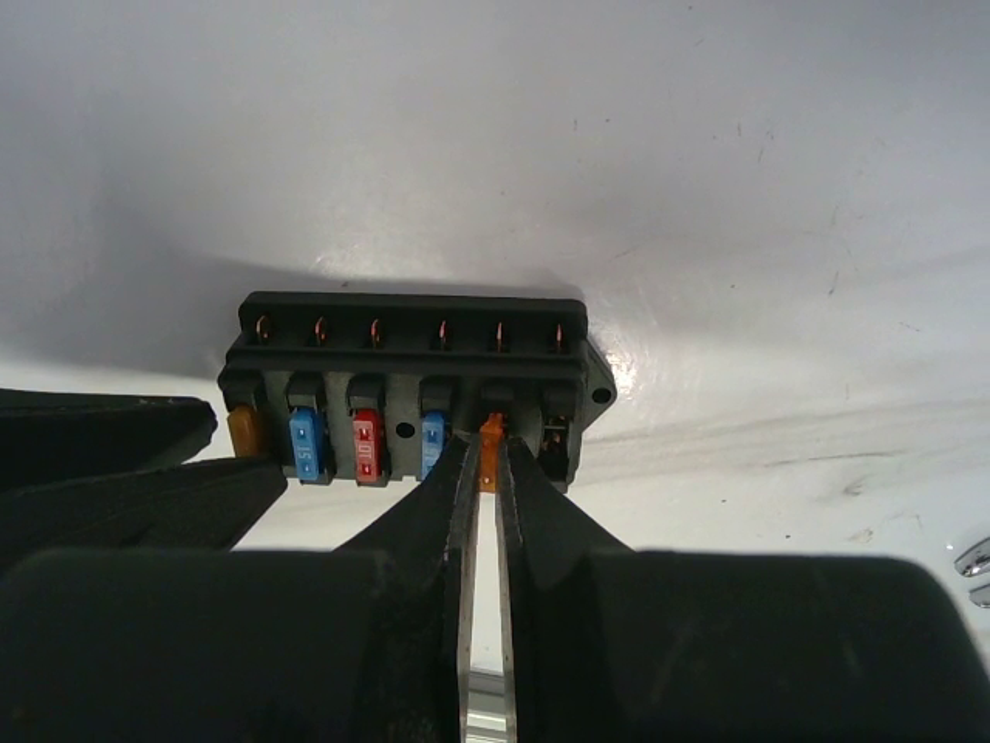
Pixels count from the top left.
1. Please estimate the fingertips' distance from the fuse box at (345, 386).
0.037 m from the fingertips.
2. Fingertips to the small orange fuse at (492, 429), what's the distance?
I'd put it at 0.008 m.
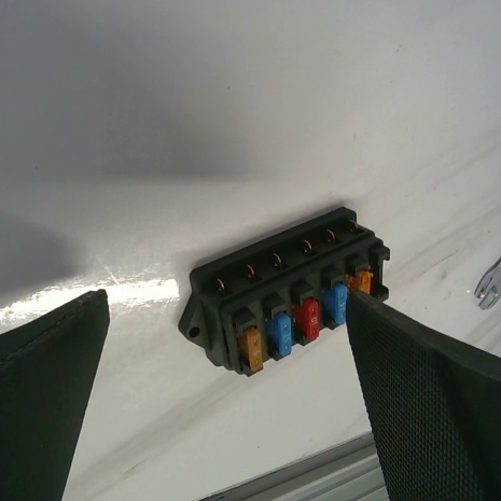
3. Please estimate the fingertips' distance from the wrench at (490, 286).
0.289 m from the fingertips.
4. Fingertips to the fuse at (280, 323), what's the distance?
I'd put it at 0.041 m.
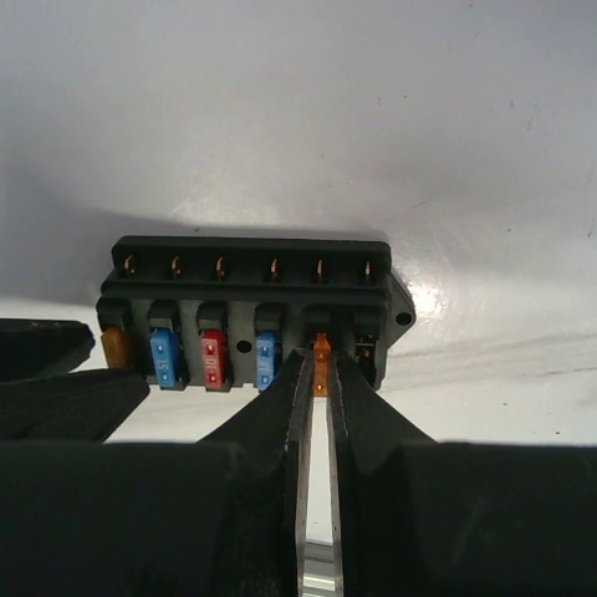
5. Please estimate the fingertips' distance from the fuse at (164, 342).
0.046 m from the fingertips.
